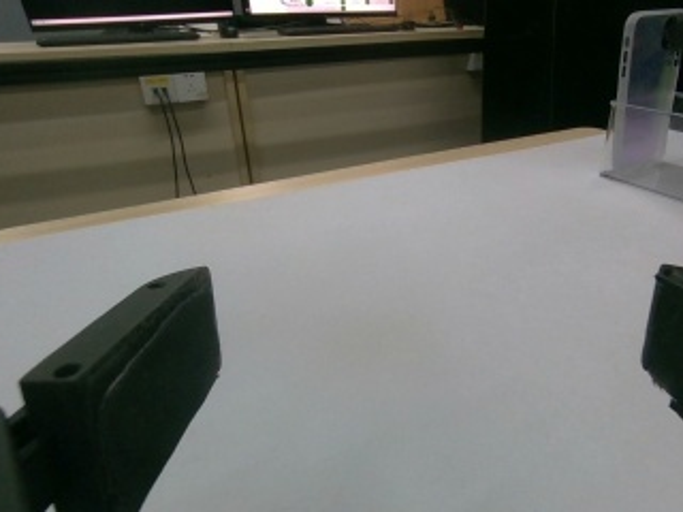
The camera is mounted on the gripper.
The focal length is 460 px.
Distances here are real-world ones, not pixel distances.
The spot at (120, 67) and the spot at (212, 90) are 0.24 meters apart.
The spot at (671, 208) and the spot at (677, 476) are 0.29 meters apart.
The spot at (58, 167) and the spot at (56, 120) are 0.12 meters apart.
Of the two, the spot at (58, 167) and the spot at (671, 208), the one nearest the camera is the spot at (671, 208).
